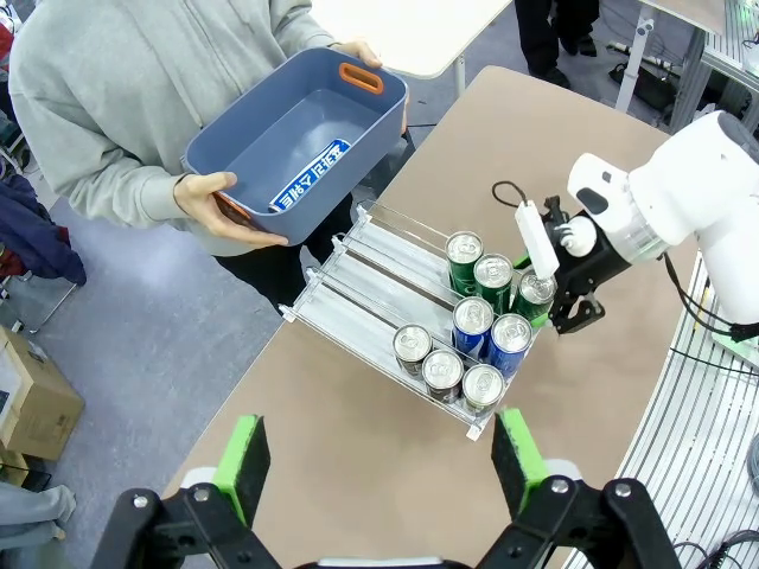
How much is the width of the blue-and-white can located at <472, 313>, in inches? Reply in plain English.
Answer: In reality, the blue-and-white can located at <472, 313> is 1.8 in wide.
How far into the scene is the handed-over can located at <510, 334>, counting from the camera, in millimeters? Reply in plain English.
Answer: The handed-over can located at <510, 334> lies at roughly 509 mm from the camera.
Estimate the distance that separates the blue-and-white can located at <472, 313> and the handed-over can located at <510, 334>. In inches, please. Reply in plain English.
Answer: Between the blue-and-white can located at <472, 313> and the handed-over can located at <510, 334>, the distance is 2.2 in.
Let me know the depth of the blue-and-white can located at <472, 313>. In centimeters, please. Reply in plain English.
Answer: From the lens, the blue-and-white can located at <472, 313> is about 53.0 cm away.
